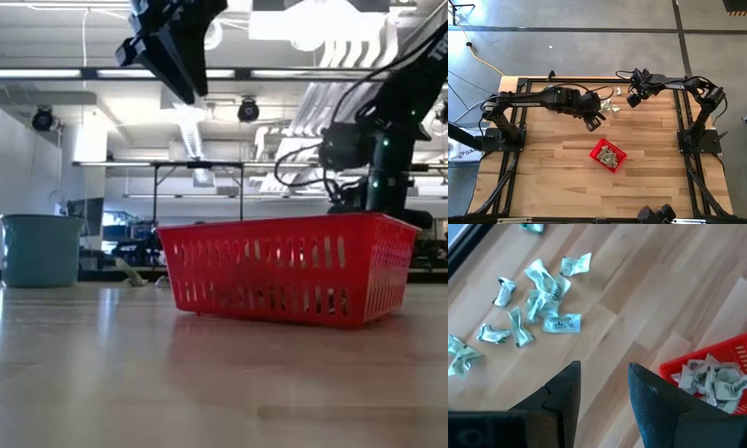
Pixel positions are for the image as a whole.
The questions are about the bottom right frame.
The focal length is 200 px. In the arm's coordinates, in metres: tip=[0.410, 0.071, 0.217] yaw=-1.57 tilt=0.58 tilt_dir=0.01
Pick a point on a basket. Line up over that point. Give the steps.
Basket: pixel (737, 348)
Spot straight below the gripper: (597, 380)
Error right in the image: about 0.214 m
Error up in the image: about 0.045 m
Image right, in the arm's axes = (cos(yaw), sin(yaw)) = (cos(-1.57), sin(-1.57)) = (0.001, -1.000)
Image up, in the arm's axes = (-sin(yaw), cos(yaw)) = (1.000, 0.001)
Move = error right * image right + error up * image up = 0.214 * (0.001, -1.000) + 0.045 * (1.000, 0.001) = (0.045, -0.214) m
Target = tip + move = (0.410, 0.071) + (0.045, -0.214) = (0.455, -0.143) m
Distance to move = sqrt(0.045^2 + (-0.214)^2) = 0.219 m
Already lined up (within 0.02 m)? 0.219 >= 0.02, so no
